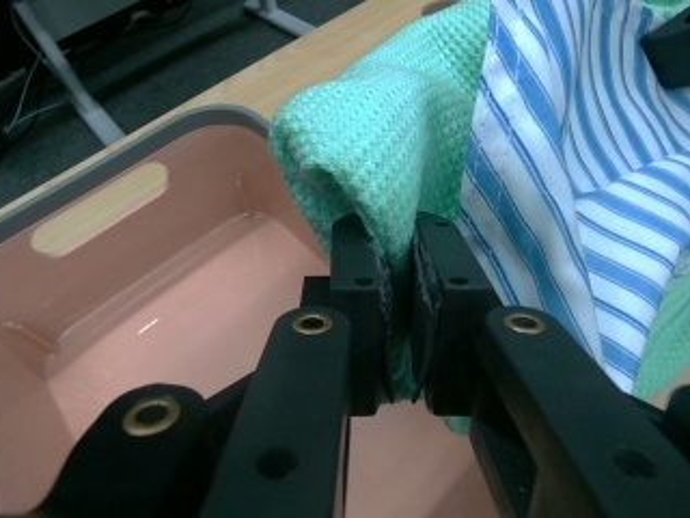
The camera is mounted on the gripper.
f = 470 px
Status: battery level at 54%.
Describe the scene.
A black gripper is pinching a textured mint-green cloth over a pink plastic bin with a grey rim. A blue-and-white striped cloth lies to the right, and the bin sits on a light wooden table. Dark carpet and grey metal legs are visible in the background.
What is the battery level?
The battery level is 54%.
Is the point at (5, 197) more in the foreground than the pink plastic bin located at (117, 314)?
no
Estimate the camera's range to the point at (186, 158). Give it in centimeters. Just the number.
29.1
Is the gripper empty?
No, it is holding a green cloth.
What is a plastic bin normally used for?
Holding or storing items.
